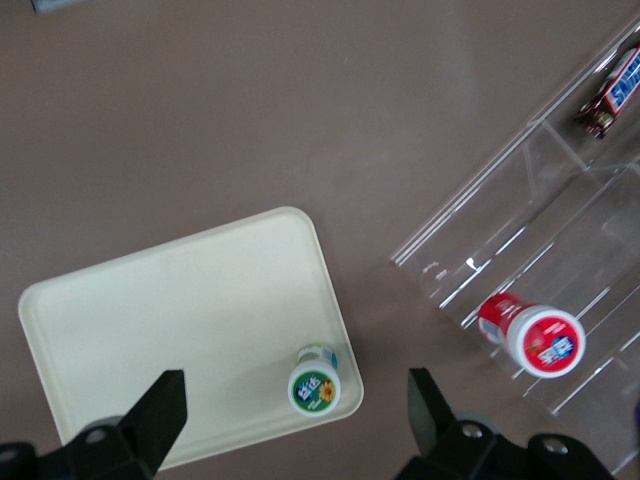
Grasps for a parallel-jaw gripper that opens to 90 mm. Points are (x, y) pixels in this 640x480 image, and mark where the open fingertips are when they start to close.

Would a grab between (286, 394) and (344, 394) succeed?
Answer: Yes

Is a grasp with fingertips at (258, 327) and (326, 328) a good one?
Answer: No

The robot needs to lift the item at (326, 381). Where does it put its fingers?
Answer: [[282, 374], [349, 384]]

